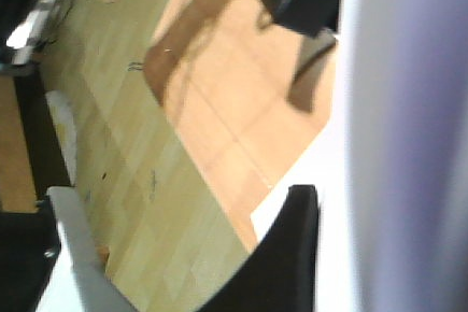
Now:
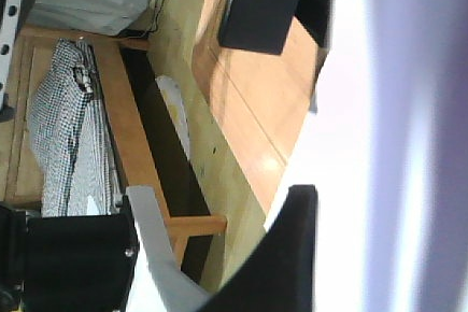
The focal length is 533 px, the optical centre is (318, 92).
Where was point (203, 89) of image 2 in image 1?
[155, 91]
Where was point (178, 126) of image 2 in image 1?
[64, 146]
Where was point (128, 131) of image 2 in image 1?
[7, 146]
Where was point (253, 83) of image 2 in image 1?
[221, 86]
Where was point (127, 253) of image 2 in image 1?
[47, 253]
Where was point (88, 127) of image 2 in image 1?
out of view
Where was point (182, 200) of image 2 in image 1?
hidden
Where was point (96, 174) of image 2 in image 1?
out of view
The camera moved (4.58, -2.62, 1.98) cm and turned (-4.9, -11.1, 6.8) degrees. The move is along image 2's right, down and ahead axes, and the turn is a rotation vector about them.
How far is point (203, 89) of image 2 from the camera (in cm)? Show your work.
Same point in image 1: (155, 91)
Lens distortion: small
Corrected for the turn = (155, 91) rotated by (4.9, 11.1, -6.8) degrees = (261, 59)
Disparity in x = 261 - 203 = 58 px
Pixels from centre = 261 - 318 = -57 px
Depth = (focal length * move right - pixels from centre * move ahead) / disparity = (533 * 4.58 - (-57) * 1.98) / 58 = (2441.14 - (-112.86)) / 58 = 2554 / 58 = 44.0 cm
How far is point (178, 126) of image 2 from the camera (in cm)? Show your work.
Same point in image 1: (64, 146)
Lens distortion: small
Corrected for the turn = (64, 146) rotated by (4.9, 11.1, -6.8) degrees = (187, 120)
Disparity in x = 187 - 178 = 9 px, too small to triangulate
Estimated depth: about 223.4 cm
